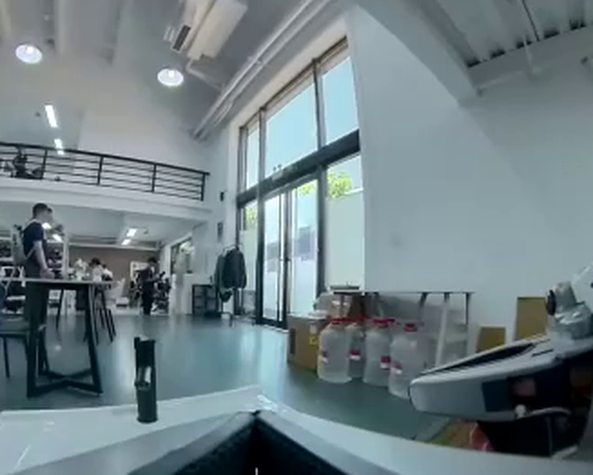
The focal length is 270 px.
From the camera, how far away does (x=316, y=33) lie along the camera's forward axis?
3.839m

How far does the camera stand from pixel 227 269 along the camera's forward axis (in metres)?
4.864

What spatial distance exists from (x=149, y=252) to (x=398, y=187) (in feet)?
18.510

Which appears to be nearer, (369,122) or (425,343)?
(425,343)

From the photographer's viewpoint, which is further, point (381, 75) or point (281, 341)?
point (281, 341)

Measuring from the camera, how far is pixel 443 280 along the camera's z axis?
2.260m

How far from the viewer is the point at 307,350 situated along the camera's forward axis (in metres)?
2.362

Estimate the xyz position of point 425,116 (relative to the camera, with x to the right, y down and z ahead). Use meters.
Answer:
(1.244, -1.162, 2.512)

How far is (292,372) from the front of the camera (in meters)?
2.257

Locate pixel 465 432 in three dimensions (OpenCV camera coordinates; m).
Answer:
(1.058, 1.107, 1.297)

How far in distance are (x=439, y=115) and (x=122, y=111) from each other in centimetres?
636.6

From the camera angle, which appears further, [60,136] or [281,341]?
[60,136]

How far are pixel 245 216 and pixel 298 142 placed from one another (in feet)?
6.244

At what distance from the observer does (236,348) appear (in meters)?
2.942

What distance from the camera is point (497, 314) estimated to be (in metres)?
1.871

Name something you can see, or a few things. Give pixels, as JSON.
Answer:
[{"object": "faucet", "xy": [144, 379]}]

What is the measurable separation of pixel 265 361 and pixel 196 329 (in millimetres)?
1997

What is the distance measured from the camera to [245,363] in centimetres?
242.7
